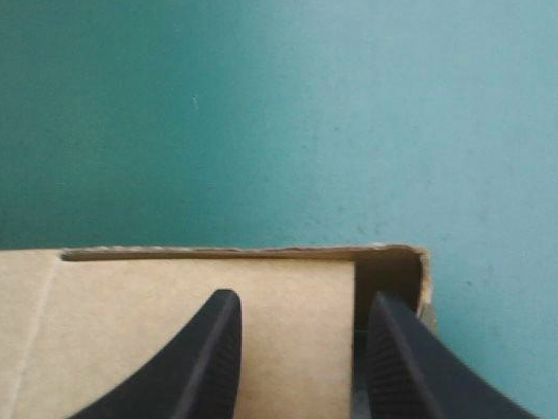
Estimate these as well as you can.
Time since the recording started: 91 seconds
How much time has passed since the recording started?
91 seconds have passed since the recording started.
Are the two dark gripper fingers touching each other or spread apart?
Spread apart
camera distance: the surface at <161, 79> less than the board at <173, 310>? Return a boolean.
false
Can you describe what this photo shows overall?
A brown cardboard object, which looks like part of a box, sits in the lower left against a plain teal surface. Two dark gripper fingers reach in from the bottom edge, in front of the cardboard.
